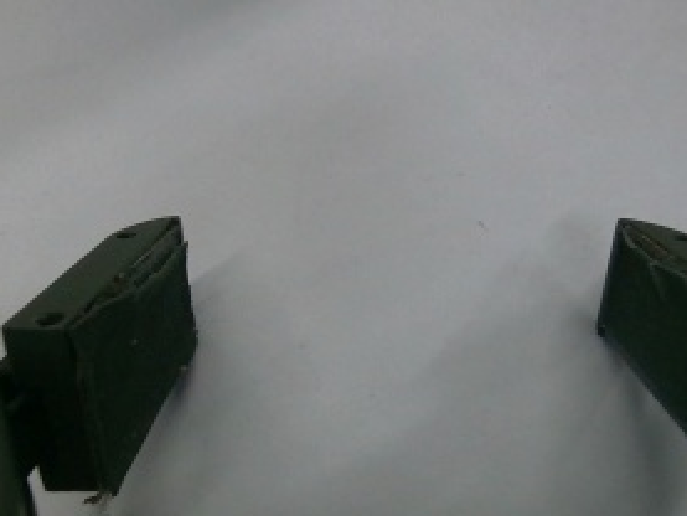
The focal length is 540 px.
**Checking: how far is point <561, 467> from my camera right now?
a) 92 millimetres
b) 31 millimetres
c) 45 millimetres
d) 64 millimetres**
a

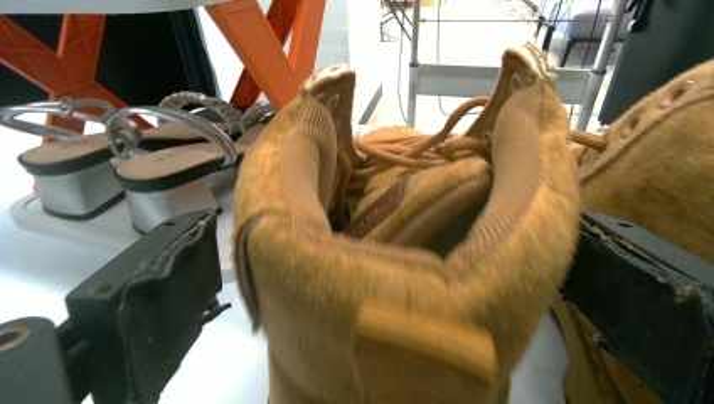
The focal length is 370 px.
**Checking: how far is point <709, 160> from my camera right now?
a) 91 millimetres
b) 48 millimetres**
a

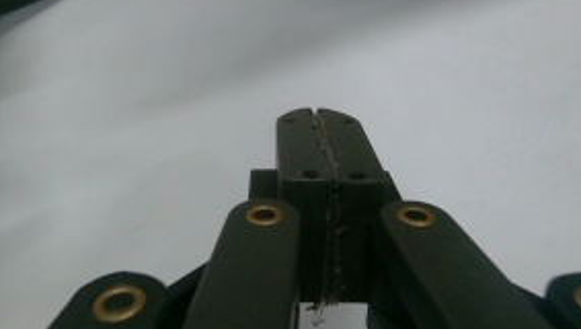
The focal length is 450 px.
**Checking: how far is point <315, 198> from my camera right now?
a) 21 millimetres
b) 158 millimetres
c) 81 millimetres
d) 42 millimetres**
c

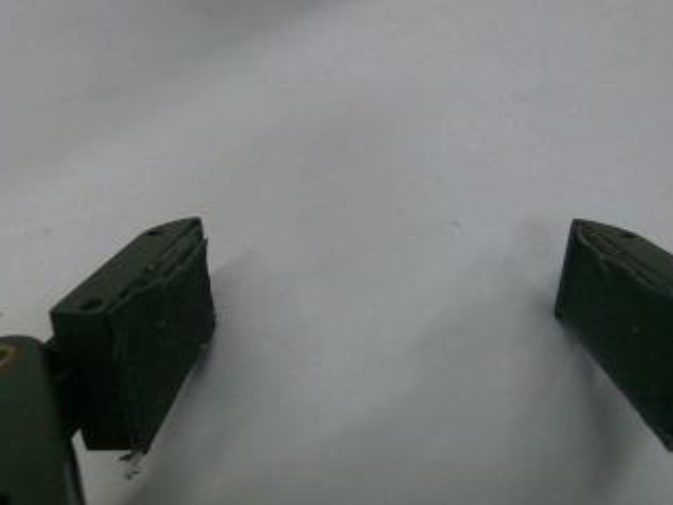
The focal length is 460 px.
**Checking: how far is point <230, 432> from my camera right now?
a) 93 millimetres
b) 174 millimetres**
a

